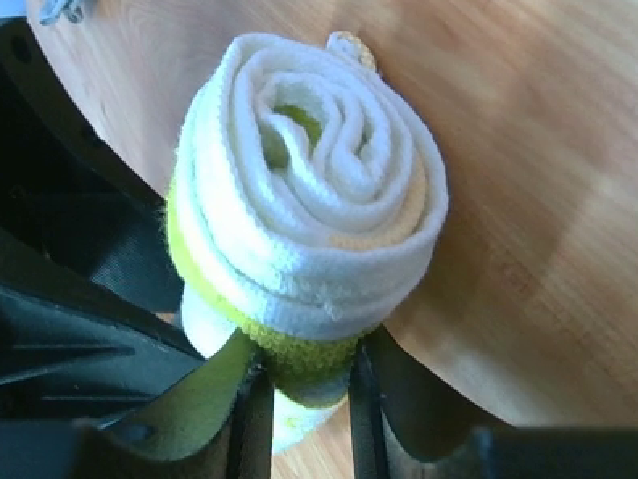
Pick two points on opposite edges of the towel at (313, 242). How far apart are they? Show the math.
Physical size ≈ 4.9 cm
Endpoints: (177, 155), (401, 299)
Size in pixels = √((401 − 177)² + (299 − 155)²) = 266 px
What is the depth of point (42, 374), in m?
0.175
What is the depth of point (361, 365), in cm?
11.4
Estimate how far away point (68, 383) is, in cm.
17.6
